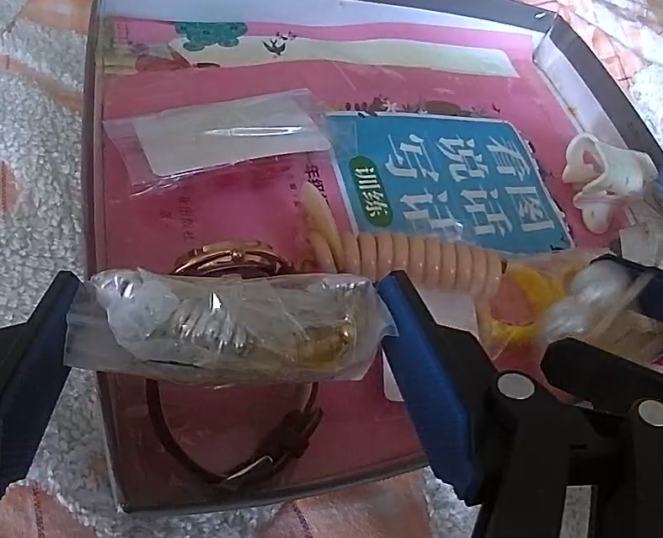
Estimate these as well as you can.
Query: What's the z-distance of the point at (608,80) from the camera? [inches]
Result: 11.5 in
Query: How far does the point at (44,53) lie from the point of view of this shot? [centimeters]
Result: 19.2 cm
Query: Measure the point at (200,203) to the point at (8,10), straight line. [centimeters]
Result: 15.0 cm
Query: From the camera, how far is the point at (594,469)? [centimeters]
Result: 7.6 cm
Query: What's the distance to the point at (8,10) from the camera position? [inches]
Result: 7.7 in
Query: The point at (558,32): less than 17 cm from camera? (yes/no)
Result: no
